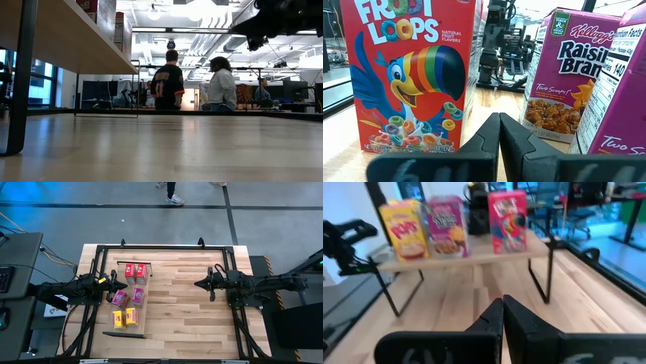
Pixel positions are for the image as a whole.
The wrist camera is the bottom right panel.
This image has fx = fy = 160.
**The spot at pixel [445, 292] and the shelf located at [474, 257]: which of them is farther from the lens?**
the spot at pixel [445, 292]

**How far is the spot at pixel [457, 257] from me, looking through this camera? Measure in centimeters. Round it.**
37 cm

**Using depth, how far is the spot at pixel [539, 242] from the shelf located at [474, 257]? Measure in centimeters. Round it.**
17 cm

